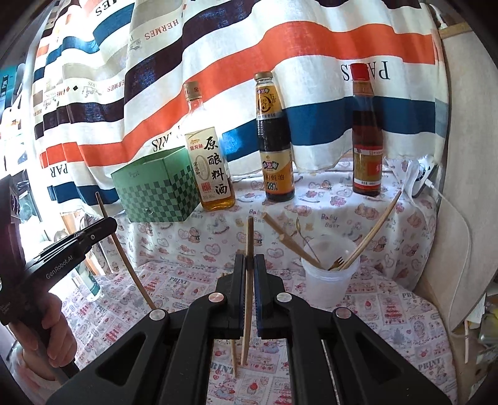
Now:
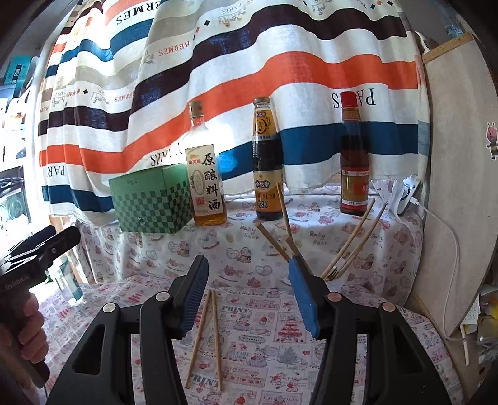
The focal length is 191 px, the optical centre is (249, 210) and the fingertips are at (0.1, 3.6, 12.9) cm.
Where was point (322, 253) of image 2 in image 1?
[334, 236]
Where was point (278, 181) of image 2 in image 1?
[286, 162]
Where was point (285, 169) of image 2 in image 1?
[293, 148]
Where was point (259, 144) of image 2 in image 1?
[263, 123]
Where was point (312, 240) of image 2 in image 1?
[324, 223]
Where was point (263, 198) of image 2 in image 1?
[271, 180]
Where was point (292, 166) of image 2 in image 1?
[301, 147]
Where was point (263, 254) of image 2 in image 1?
[274, 238]
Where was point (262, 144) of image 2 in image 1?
[267, 123]
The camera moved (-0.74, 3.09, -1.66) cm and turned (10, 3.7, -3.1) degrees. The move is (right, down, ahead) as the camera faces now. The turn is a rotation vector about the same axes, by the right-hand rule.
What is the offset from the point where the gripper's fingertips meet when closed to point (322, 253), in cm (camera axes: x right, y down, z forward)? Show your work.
Same point in image 1: (334, 236)
Lens distortion: small
Corrected for the turn = (334, 236) rotated by (-10, -3.7, 3.1) degrees = (320, 274)
Shift in y = 274 - 253 = 21 px
Pixels from centre = 274 - 210 = 64 px
Depth = (focal length * move down - pixels from centre * move ahead) / shift = (191 * 3.09 - 64 * (-1.66)) / 21 = (590.19 - (-106.24)) / 21 = 696.43 / 21 = 33.2 cm
Right of the camera ~ 13.7 cm
Down from the camera ~ 8.0 cm
Offset = (right, down, depth) - fingertips = (13.7, 8.0, 33.2) - (0.1, 3.6, 12.9) = (13.6, 4.4, 20.3) cm
Between the fingers? no
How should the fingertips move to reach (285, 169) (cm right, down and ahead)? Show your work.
Same point in image 1: (293, 148)
Lens distortion: too large to triangulate
Estimated depth ~ 34.5 cm
Right of the camera ~ 6.7 cm
Down from the camera ~ -7.6 cm
Offset = (right, down, depth) - fingertips = (6.7, -7.6, 34.5) - (0.1, 3.6, 12.9) = (6.6, -11.2, 21.6) cm
Between the fingers? no
